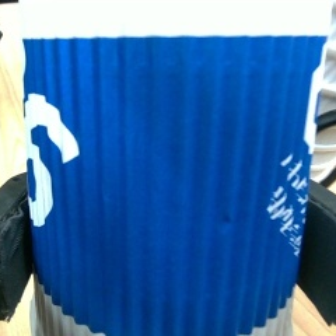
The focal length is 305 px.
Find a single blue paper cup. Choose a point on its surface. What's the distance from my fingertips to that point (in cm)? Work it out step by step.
Where the fingertips would meet: at (153, 185), depth ≈ 11.2 cm
Single blue paper cup: at (170, 168), depth ≈ 5.0 cm
Ahead = object depth − fingertip depth = 5.0 − 11.2 = -6.2 cm
Right of the fingertips ≈ -0.2 cm
Down from the fingertips ≈ -0.6 cm
Straight-line distance = √(ahead² + right² + down²) = √((-6.2)² + (-0.2)² + (-0.6)²) = 6.2 cm
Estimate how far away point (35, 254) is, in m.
0.07
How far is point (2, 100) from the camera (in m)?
0.30
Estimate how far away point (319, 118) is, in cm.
12.3
